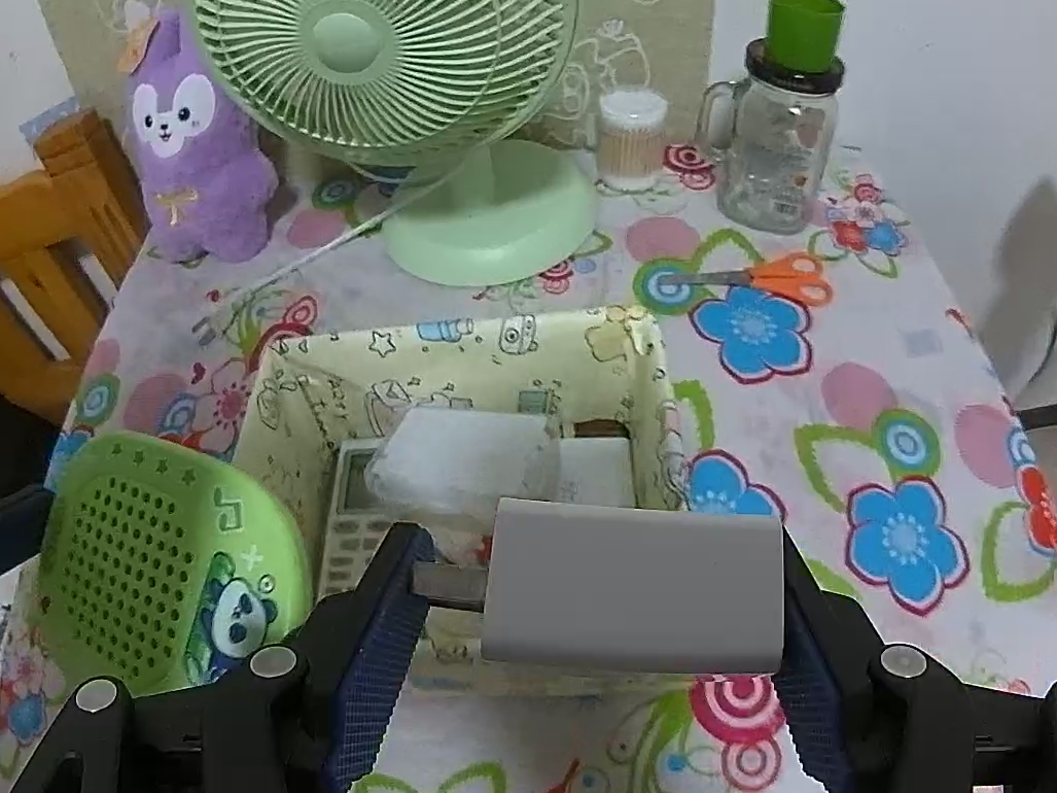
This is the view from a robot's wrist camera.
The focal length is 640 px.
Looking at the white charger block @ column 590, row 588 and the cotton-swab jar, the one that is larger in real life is the cotton-swab jar.
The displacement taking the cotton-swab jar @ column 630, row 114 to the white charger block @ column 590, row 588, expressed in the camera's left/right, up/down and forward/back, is 32 mm to the left, 229 mm down and 367 mm back.
